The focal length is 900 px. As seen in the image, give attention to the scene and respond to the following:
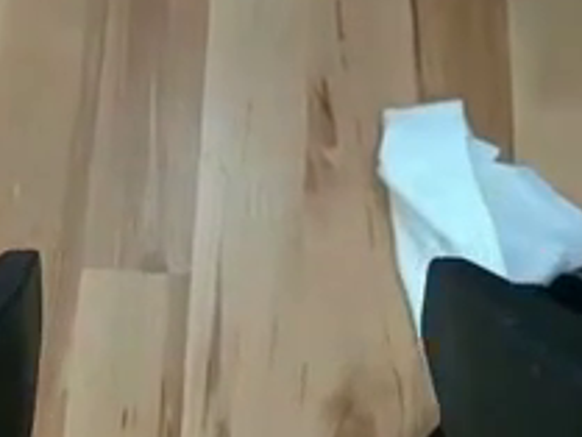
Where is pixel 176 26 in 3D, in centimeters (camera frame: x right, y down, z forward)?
(-5.1, -8.5, 39.1)

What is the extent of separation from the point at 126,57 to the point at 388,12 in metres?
0.12

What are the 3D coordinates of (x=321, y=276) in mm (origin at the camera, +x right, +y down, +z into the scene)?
(11, 23, 373)

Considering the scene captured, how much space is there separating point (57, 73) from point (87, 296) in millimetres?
98

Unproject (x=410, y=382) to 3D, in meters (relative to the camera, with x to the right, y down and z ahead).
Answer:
(0.045, 0.064, 0.368)

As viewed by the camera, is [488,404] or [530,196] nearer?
[488,404]

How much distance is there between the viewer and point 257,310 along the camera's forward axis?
1.201 ft

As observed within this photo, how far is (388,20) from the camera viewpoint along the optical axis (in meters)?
0.41

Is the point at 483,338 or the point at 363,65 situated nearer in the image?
the point at 483,338

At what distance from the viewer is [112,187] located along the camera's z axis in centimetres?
36.9

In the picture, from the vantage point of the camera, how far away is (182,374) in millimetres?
355

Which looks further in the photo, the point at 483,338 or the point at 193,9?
the point at 193,9

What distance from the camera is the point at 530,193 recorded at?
387 mm

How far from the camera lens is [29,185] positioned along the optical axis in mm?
363

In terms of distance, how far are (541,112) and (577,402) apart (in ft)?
1.12

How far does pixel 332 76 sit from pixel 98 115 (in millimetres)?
103

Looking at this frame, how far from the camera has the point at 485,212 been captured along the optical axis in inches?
14.22

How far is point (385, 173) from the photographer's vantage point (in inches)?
14.63

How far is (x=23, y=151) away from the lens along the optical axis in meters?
0.37

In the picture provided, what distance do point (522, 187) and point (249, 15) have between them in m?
0.14

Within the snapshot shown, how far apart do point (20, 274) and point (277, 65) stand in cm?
31.0
